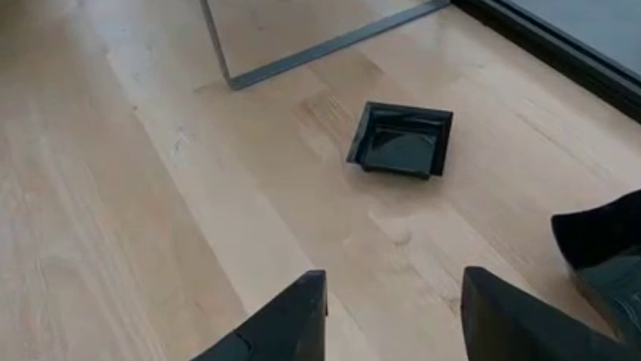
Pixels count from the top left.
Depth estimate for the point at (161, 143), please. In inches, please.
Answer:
14.7 in.
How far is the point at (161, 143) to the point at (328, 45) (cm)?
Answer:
16.9 cm.
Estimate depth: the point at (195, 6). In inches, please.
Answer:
20.0 in.
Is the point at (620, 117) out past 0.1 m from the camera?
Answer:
Yes.
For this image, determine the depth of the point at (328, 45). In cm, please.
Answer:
44.1 cm.
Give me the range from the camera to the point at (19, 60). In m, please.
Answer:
0.468 m.
